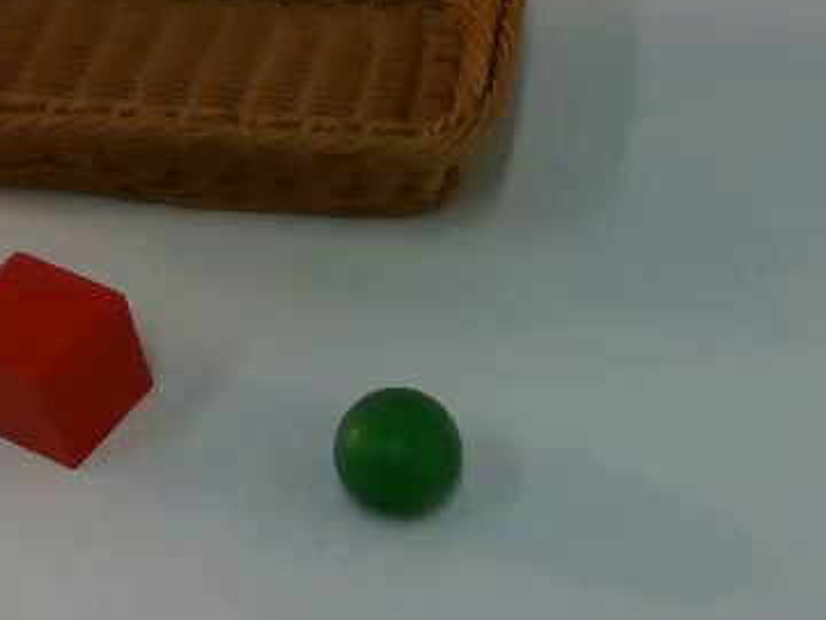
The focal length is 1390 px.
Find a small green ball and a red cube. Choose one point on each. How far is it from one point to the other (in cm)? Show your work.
Small green ball: pixel (398, 451), depth ≈ 46.2 cm
Red cube: pixel (42, 354), depth ≈ 47.1 cm
Difference across the image ≈ 12.4 cm
Depth difference = 47.1 - 46.2 = 0.9 cm
Straight-line distance = √(difference across the image² + depth difference²) = √(12.4² + 0.9²) = 12.4 cm
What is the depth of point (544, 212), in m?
0.586
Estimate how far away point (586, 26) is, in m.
0.671
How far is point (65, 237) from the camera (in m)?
0.582
